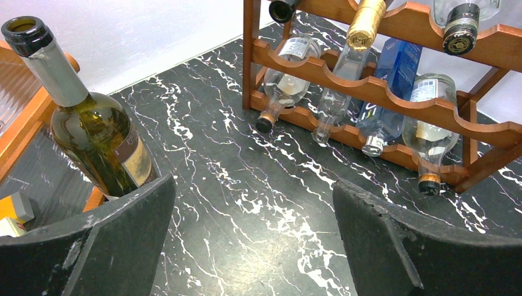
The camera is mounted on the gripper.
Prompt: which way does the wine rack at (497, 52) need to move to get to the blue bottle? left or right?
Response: left

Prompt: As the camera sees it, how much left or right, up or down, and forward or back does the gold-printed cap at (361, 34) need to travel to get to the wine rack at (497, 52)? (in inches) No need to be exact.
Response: right: 6 inches; down: 0 inches; forward: 1 inch

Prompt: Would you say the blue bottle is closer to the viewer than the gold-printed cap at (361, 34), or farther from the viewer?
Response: farther

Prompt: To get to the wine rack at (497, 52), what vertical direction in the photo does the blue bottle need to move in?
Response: up

